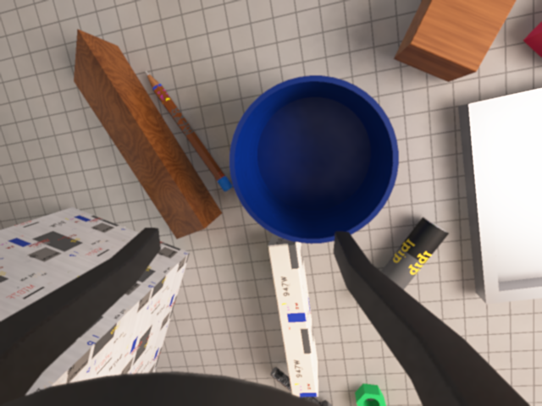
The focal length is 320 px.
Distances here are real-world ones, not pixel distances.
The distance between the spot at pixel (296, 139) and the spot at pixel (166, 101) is 9 centimeters.
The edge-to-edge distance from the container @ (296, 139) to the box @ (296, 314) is 1 centimeter.
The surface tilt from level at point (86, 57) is 41°.
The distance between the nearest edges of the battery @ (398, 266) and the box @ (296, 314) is 4 centimeters.
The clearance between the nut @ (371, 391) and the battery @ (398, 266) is 7 centimeters.
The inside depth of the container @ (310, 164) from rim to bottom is 5 centimeters.
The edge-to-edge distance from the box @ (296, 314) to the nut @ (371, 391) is 4 centimeters.
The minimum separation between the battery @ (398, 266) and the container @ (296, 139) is 4 centimeters.
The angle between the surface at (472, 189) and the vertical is 1°.
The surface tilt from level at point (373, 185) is 87°.
